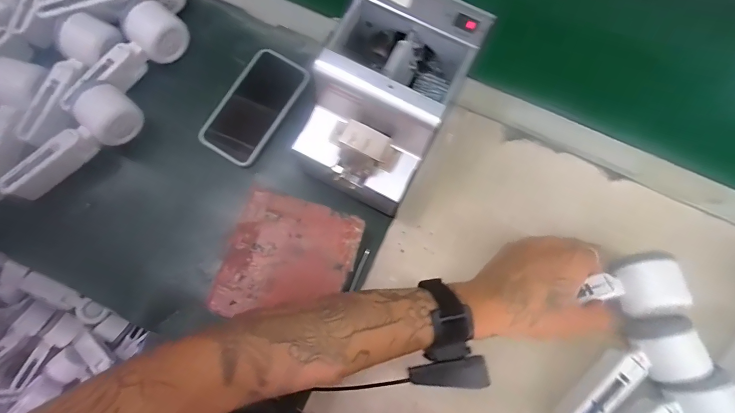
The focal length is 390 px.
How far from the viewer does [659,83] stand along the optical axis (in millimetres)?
562

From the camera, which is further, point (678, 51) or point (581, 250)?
point (678, 51)

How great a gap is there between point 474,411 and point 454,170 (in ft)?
0.88

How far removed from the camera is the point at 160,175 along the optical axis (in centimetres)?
45.3

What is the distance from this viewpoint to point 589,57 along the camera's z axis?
56.5cm

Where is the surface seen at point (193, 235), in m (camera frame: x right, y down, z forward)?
(-0.211, 0.036, 0.458)

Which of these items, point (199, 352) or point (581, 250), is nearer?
point (199, 352)

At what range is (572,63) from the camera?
22.52 inches

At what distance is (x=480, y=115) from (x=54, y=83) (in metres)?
0.48

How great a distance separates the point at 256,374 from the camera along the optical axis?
0.29 meters

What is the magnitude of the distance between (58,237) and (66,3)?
0.891 feet

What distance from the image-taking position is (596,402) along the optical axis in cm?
38.0

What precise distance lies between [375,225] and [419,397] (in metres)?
0.20

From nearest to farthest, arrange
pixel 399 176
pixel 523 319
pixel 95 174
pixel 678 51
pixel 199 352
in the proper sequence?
pixel 199 352 → pixel 523 319 → pixel 399 176 → pixel 95 174 → pixel 678 51

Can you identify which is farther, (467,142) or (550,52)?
(550,52)

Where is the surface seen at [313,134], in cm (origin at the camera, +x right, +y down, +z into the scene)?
(-5.6, -7.3, 39.5)

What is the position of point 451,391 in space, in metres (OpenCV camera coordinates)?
(0.090, 0.200, 0.416)

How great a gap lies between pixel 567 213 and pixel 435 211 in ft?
0.51

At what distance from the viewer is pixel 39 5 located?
0.44 meters

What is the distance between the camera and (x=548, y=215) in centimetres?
47.2

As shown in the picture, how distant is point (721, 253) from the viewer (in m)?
0.46

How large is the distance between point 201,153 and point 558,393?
1.576ft

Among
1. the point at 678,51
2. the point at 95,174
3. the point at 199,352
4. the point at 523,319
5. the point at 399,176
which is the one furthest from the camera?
the point at 678,51
